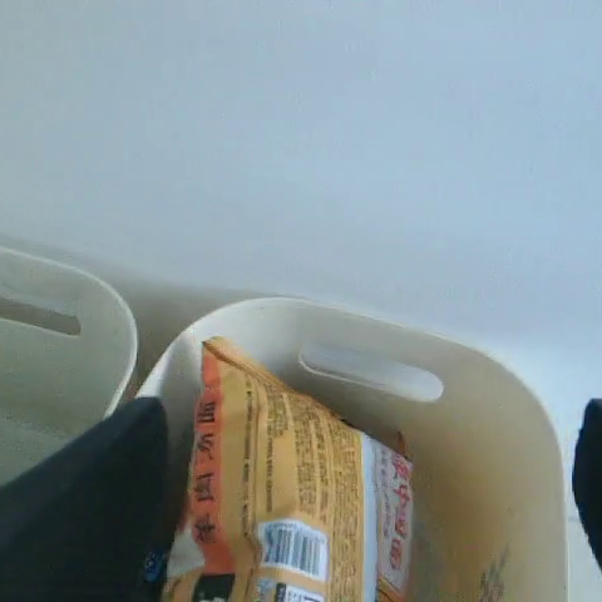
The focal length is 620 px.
Q1. Should the jaws be shifted right to match up with the circle bin at (60, 331)? Format: JSON
A1. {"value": false}

Q2. If I'm looking through this camera, how far away is the circle bin at (60, 331)? Measure in centimetres. Format: JSON
A2. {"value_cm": 32.3}

